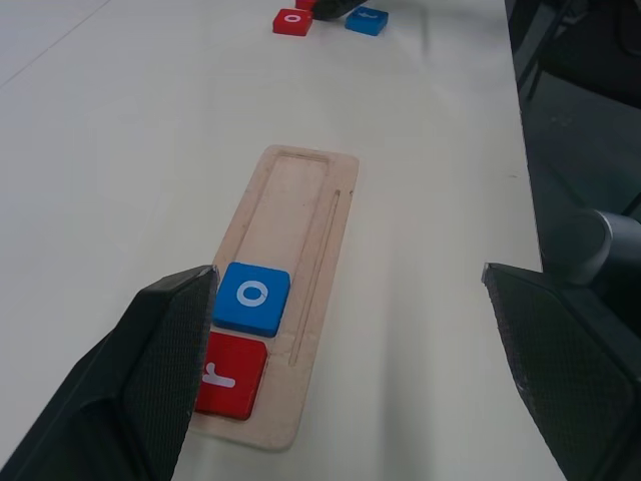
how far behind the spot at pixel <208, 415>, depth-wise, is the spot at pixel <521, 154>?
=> approx. 11.5 centimetres
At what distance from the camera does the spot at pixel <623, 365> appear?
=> approx. 6.0 centimetres
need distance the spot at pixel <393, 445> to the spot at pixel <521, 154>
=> approx. 21.0 centimetres
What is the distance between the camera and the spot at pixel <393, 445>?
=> approx. 15.5 centimetres
